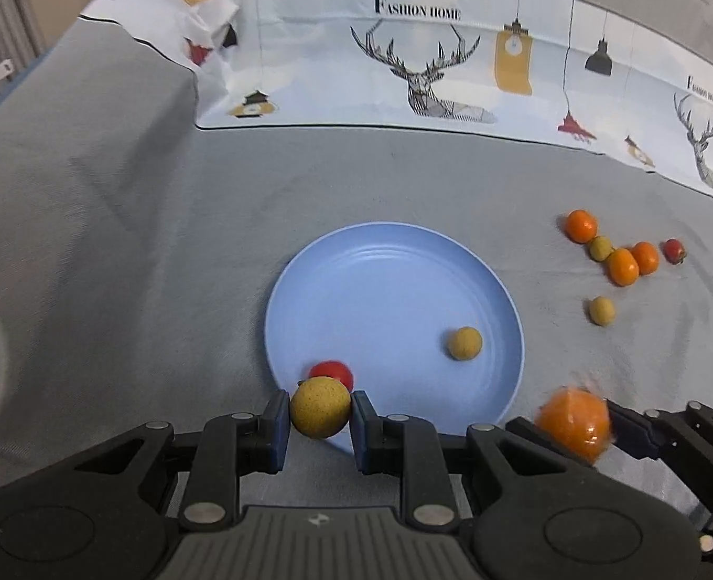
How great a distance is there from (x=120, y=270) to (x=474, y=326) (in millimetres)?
283

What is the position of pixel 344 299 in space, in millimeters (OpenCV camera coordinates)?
(-10, 8, 309)

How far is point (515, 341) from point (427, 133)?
0.290 meters

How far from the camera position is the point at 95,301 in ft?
0.740

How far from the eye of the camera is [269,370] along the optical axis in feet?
0.900

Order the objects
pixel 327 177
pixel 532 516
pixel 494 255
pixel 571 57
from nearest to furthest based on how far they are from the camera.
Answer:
pixel 532 516, pixel 494 255, pixel 327 177, pixel 571 57

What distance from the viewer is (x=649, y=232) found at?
40.7 cm

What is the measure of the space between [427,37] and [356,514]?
59.9 centimetres

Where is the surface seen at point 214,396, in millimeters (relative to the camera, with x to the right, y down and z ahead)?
(-102, 76, 260)

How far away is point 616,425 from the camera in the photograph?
0.464ft

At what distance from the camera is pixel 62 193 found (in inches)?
7.73

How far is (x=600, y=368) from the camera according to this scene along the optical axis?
0.301 meters

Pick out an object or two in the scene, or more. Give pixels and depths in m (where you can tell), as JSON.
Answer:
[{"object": "small yellow fruit", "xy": [464, 343], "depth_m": 0.284}, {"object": "yellow ball", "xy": [320, 408], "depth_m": 0.127}, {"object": "blue plate", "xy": [385, 269], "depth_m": 0.327}, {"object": "red tomato", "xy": [331, 372]}]

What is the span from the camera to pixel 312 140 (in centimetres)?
42.8

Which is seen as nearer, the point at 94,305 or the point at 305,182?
the point at 94,305

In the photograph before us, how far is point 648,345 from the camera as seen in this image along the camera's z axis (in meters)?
0.317

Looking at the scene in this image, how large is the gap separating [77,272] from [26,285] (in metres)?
0.046

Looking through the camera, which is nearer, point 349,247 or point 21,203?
point 21,203
